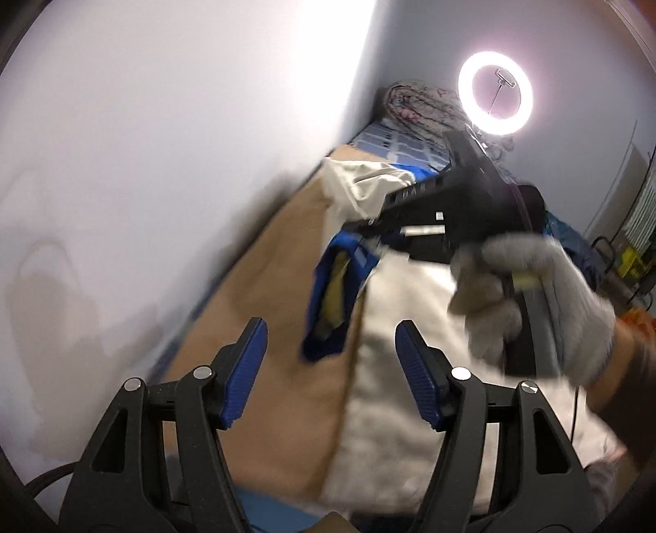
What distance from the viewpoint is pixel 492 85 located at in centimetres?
51.1

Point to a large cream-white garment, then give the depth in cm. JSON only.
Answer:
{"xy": [388, 307], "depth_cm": 28.8}

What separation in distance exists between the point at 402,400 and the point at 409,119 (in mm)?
1312

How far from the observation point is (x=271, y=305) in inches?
10.30

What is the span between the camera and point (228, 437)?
0.163 m

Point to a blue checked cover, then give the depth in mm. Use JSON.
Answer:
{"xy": [393, 141], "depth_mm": 997}

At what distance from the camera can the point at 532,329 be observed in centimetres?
9.9

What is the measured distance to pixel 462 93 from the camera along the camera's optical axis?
549mm

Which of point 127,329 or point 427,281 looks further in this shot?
point 427,281

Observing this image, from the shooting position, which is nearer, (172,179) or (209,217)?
(172,179)

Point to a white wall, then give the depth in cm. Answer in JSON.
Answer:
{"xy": [163, 163], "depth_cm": 14.9}

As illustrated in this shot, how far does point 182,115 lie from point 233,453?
26.7cm

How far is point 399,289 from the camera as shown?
1.023 ft

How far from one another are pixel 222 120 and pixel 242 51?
0.071 metres

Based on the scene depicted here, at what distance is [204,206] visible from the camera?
22.4 cm

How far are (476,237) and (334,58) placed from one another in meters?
0.456

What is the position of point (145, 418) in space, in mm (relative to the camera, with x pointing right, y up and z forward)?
(-53, -46, 50)

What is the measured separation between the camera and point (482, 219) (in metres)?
0.110

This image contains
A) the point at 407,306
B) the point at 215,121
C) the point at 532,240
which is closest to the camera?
the point at 532,240

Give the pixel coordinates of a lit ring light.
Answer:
(495, 98)

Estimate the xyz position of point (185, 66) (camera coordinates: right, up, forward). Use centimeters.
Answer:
(-9.9, 13.5, 11.6)
